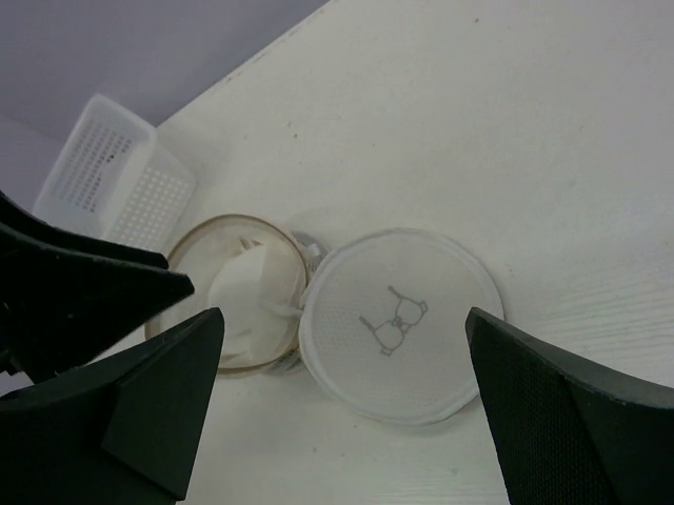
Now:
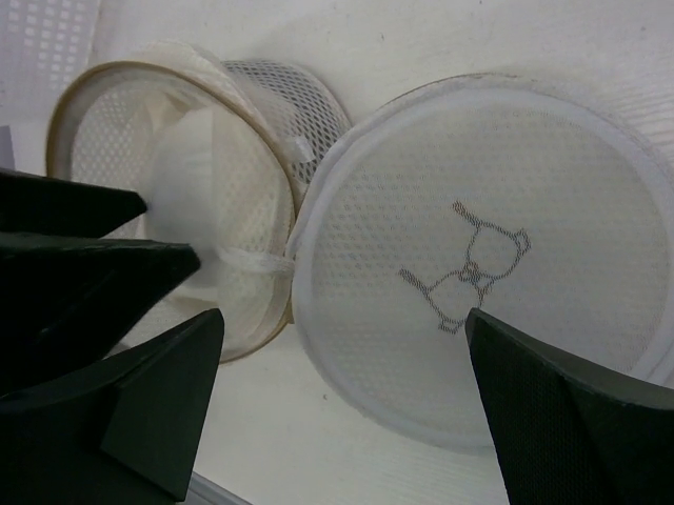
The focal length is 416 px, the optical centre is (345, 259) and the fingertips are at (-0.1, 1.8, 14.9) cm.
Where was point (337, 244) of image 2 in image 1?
[327, 301]
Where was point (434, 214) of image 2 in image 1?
[378, 291]
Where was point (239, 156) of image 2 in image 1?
[279, 259]
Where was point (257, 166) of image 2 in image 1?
[289, 263]
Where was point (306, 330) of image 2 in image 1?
[306, 349]
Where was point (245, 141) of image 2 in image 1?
[285, 251]
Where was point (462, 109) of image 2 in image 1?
[395, 242]
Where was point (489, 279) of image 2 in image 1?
[407, 325]
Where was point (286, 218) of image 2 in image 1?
[301, 288]
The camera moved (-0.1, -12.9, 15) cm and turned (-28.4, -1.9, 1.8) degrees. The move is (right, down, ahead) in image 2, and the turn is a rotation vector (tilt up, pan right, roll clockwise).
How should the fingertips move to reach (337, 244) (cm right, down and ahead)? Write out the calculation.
In image 1: (327, 301)
Lens distortion: small
With the camera's turn undone = (327, 301) rotated by (28.4, 1.9, -1.8) degrees = (338, 86)
Shift in y = 86 - 244 = -158 px
Pixels from centre = 86 - 259 = -173 px
Depth = (focal length * move down - pixels from centre * move ahead) / shift = (416 * (-12.9) - (-173) * 15) / (-158) = (-5366.4 - (-2595)) / (-158) = -2771.4 / (-158) = 17.5 cm
Right of the camera = (x - centre x) * depth / focal length = (337 - 345) * 17.5 / 416 = -0.3 cm
Down from the camera = (y - centre y) * depth / focal length = (244 - 259) * 17.5 / 416 = -0.6 cm
From the fingertips = (right, down, depth) - fingertips = (-0.3, -0.6, 17.5) - (-0.1, 1.8, 14.9) = (-0.2, -2.4, 2.6) cm
Between the fingers? no
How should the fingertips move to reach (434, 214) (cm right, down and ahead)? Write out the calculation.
In image 1: (378, 291)
Lens distortion: small
With the camera's turn undone = (378, 291) rotated by (28.4, 1.9, -1.8) degrees = (393, 72)
Shift in y = 72 - 214 = -142 px
Pixels from centre = 72 - 259 = -187 px
Depth = (focal length * move down - pixels from centre * move ahead) / shift = (416 * (-12.9) - (-187) * 15) / (-142) = (-5366.4 - (-2805)) / (-142) = -2561.4 / (-142) = 18.0 cm
Right of the camera = (x - centre x) * depth / focal length = (434 - 345) * 18.0 / 416 = 3.9 cm
Down from the camera = (y - centre y) * depth / focal length = (214 - 259) * 18.0 / 416 = -1.9 cm
From the fingertips = (right, down, depth) - fingertips = (3.9, -1.9, 18.0) - (-0.1, 1.8, 14.9) = (4.0, -3.7, 3.1) cm
Between the fingers? no
